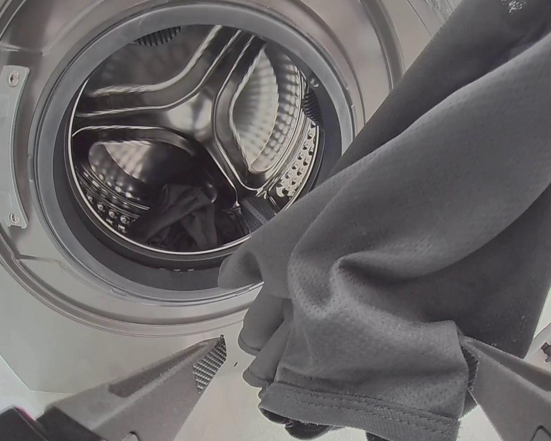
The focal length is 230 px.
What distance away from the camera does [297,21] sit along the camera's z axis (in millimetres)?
151

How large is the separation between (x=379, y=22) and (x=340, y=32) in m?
0.042

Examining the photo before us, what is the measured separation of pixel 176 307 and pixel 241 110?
373mm

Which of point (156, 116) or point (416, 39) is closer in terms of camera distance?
point (416, 39)

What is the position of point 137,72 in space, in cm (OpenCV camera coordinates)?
(-24.7, -24.7, 34.6)

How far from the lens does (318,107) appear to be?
0.772 ft

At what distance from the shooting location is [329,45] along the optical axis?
0.562 feet

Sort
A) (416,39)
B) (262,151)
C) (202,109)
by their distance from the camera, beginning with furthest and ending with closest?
(262,151), (202,109), (416,39)

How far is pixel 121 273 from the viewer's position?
244 millimetres

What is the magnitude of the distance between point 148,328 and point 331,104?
13.75 inches

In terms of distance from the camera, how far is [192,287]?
300mm

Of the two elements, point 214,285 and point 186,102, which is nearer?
point 214,285

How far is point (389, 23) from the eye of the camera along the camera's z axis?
16.1 centimetres

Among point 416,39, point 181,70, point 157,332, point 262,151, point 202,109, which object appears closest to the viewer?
point 416,39

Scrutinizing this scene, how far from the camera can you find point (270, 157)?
0.576 meters

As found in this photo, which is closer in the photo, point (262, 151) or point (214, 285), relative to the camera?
point (214, 285)

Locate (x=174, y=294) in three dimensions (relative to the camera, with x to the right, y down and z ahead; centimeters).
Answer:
(-12.8, 9.0, 28.3)

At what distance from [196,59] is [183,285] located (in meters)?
0.365

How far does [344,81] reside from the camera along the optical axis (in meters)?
0.193

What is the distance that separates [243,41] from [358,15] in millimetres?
299

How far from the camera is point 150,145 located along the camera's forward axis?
0.435 meters

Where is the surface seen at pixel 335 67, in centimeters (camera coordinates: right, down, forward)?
(4.7, -13.7, 18.2)

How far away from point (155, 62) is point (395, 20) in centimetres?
37.6
